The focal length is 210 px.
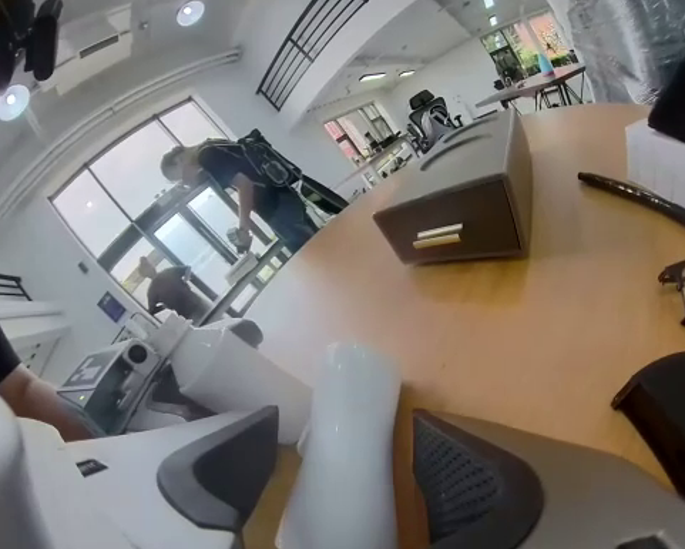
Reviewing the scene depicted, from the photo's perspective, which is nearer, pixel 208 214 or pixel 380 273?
pixel 380 273

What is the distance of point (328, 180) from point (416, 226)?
7.175 meters

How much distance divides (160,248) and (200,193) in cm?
169.8

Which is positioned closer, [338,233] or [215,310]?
[338,233]

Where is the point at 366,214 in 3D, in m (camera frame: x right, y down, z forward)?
(0.070, -0.177, 0.627)

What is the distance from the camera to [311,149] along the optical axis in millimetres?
6446

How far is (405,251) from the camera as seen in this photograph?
0.252 m

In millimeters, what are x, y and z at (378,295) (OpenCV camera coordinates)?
(45, 27, 271)

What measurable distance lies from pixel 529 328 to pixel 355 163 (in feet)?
28.289

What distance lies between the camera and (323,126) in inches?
269.03

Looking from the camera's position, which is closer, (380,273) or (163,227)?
(380,273)

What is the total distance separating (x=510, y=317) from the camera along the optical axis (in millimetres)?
134

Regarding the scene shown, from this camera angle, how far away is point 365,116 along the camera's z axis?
8.160 meters

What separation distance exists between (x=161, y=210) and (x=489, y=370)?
20.378 ft

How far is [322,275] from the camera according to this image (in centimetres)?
45.9

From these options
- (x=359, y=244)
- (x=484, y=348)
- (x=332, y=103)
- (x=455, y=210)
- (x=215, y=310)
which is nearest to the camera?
(x=484, y=348)

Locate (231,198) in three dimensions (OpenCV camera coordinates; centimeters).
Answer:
(-294.8, -206.5, 532.5)

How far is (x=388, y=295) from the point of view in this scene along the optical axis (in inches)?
10.13

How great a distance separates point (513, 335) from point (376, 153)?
3.309m

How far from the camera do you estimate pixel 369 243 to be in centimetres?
43.2

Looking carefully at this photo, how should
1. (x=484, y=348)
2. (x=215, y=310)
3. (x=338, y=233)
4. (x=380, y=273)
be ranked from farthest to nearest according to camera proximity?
(x=215, y=310) → (x=338, y=233) → (x=380, y=273) → (x=484, y=348)

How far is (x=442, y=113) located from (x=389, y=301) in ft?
12.463

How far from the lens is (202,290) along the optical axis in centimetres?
467.7
